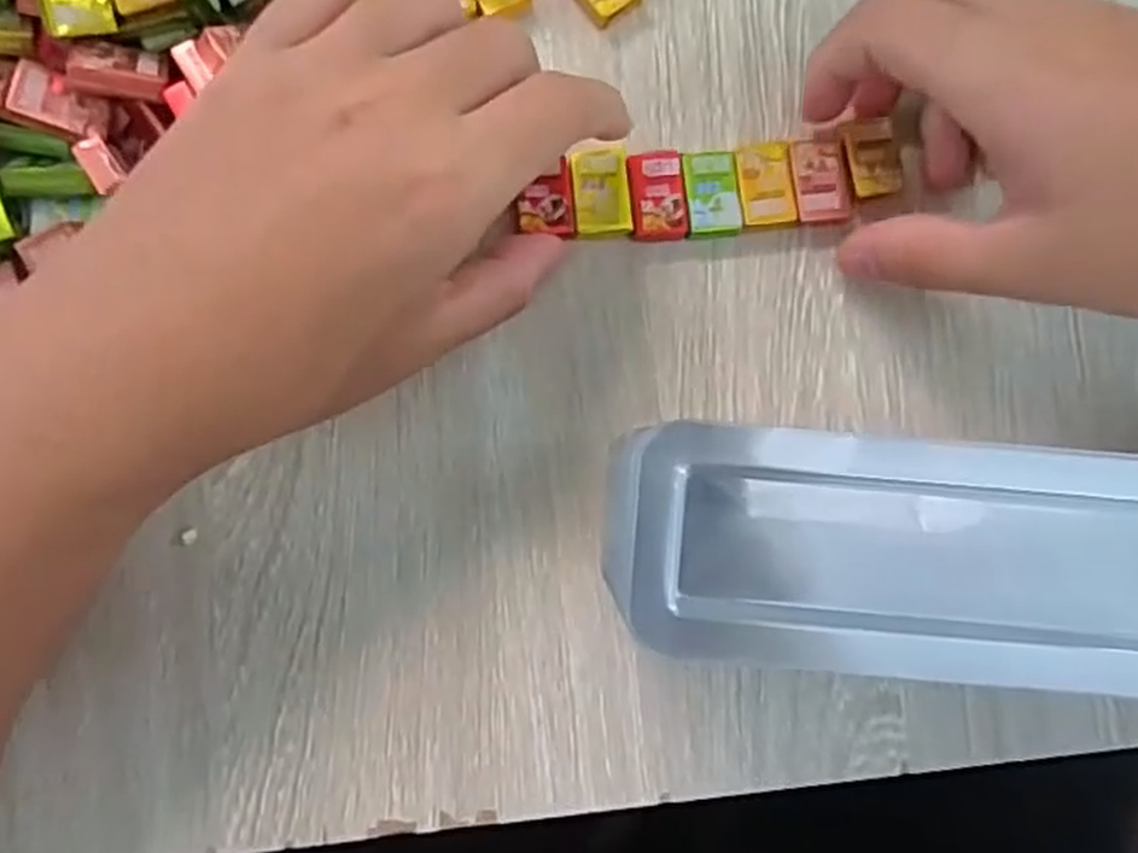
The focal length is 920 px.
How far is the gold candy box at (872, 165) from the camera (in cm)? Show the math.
Endpoints: (865, 118), (879, 200)
Physical span ≈ 2.6 cm
Apparent span = sqrt((879 - 865)^2 + (200 - 118)^2) = 83 px
Distance from the camera = focal length * physical span / apparent span = 920 * 2.6 / 83 = 28.8 cm
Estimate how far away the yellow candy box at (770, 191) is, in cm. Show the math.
Endpoints: (760, 143), (772, 229)
Physical span ≈ 2.7 cm
Apparent span = sqrt((772 - 760)^2 + (229 - 143)^2) = 87 px
Distance from the camera = focal length * physical span / apparent span = 920 * 2.7 / 87 = 28.6 cm
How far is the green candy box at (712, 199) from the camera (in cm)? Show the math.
Endpoints: (708, 152), (717, 236)
Physical span ≈ 2.6 cm
Apparent span = sqrt((717 - 708)^2 + (236 - 152)^2) = 84 px
Distance from the camera = focal length * physical span / apparent span = 920 * 2.6 / 84 = 28.5 cm
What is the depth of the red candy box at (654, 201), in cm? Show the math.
Endpoints: (653, 151), (662, 241)
Physical span ≈ 2.8 cm
Apparent span = sqrt((662 - 653)^2 + (241 - 151)^2) = 90 px
Distance from the camera = focal length * physical span / apparent span = 920 * 2.8 / 90 = 28.6 cm
